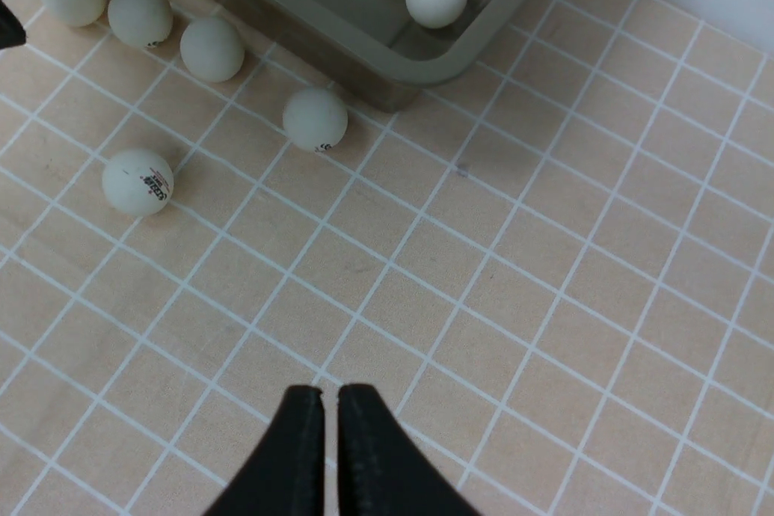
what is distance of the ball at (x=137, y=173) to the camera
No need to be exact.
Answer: 38 centimeters
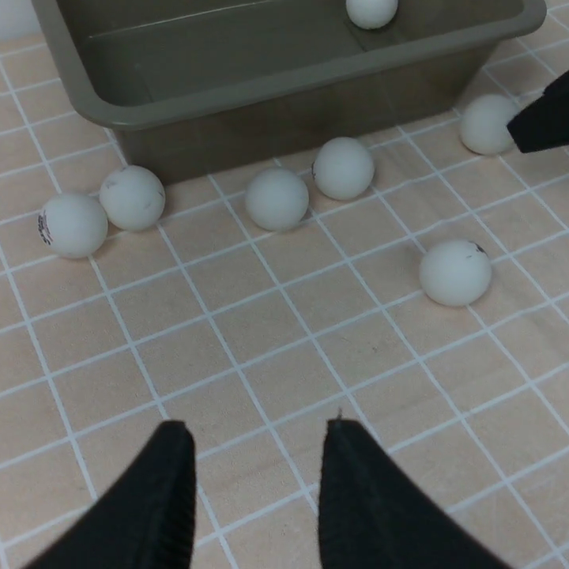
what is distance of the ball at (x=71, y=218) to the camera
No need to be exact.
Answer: 41 centimeters
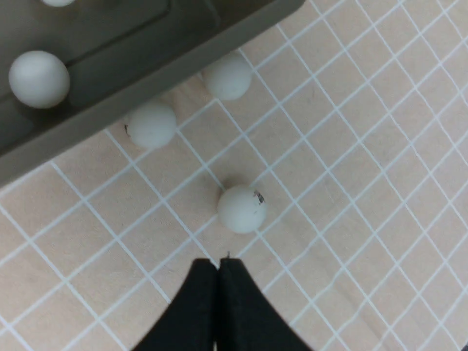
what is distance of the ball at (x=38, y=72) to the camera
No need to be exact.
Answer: 30 centimeters
